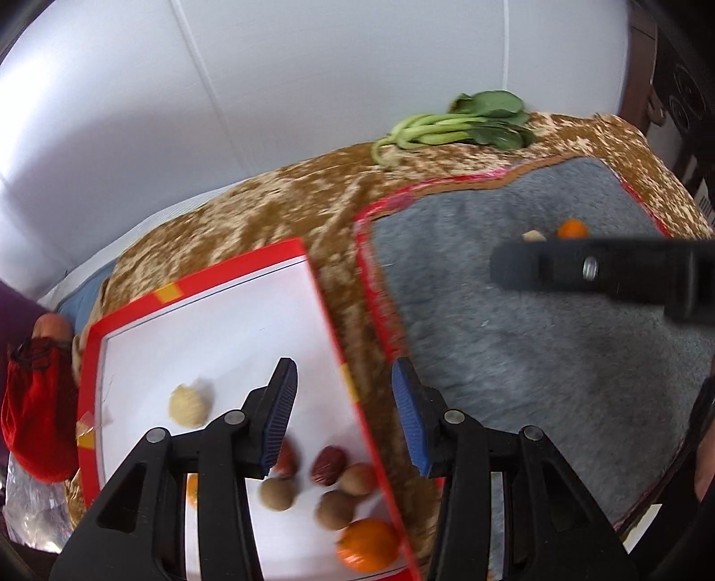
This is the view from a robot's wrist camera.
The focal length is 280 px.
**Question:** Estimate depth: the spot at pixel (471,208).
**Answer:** Looks like 22.6 cm.

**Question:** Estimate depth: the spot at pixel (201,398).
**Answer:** Looks like 16.7 cm.

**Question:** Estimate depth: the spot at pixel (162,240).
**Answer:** Looks like 27.8 cm.

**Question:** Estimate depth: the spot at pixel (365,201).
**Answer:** Looks like 25.2 cm.

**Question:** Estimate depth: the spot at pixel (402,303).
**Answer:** Looks like 19.5 cm.

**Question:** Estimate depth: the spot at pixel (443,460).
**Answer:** Looks like 6.3 cm.

